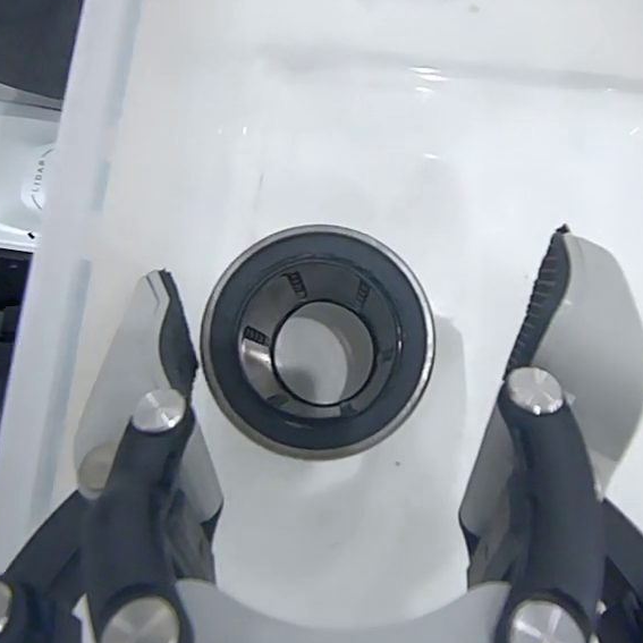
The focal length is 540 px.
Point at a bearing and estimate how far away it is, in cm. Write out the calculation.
Location: (402, 340)
Edge pixels: (316, 226), (316, 459)
Span in the image = 459 − 226 = 233 px
Actual span ≈ 5.1 cm
Distance = focal length × actual span ÷ span in the image = 540 × 5.1 ÷ 233 = 11.8 cm
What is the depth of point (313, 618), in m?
0.171
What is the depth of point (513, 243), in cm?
19.6
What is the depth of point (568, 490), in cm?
7.4
